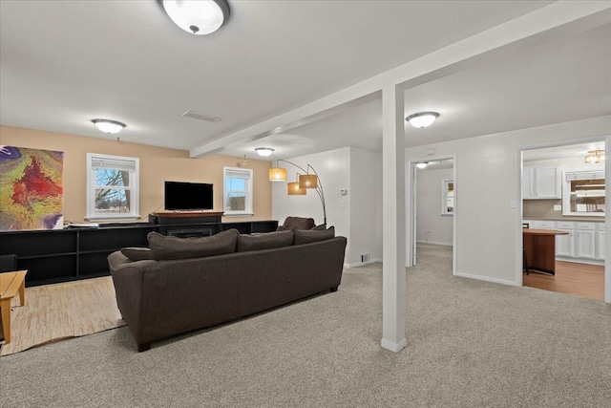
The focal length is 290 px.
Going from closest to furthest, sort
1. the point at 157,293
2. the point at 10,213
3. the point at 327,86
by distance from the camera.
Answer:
1. the point at 157,293
2. the point at 327,86
3. the point at 10,213

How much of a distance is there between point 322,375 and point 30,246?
5031 mm

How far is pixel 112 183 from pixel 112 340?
12.6ft

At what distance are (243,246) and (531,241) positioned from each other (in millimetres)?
5418

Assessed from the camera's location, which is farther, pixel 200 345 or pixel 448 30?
pixel 200 345

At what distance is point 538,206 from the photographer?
23.1 ft

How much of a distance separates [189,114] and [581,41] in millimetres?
4051

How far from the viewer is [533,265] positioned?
17.8 ft

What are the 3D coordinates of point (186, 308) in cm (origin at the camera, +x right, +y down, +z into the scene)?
(-108, 94, 260)

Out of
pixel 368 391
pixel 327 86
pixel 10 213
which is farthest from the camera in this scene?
pixel 10 213

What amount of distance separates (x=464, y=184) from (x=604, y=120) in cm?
188

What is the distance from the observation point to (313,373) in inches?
82.1

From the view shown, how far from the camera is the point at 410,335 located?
2.70 metres

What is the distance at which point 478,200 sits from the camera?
4.88 metres

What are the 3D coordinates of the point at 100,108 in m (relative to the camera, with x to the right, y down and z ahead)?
(-2.64, -1.23, 3.70)

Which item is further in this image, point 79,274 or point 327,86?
point 79,274

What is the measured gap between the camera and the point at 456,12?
184 cm

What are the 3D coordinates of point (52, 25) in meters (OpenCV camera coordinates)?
(-1.77, -1.25, 2.01)

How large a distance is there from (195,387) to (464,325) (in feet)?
8.45

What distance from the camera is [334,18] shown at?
6.33 ft

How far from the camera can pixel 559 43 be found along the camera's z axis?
7.16ft

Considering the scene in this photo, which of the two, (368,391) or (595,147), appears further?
(595,147)

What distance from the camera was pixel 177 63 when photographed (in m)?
2.55
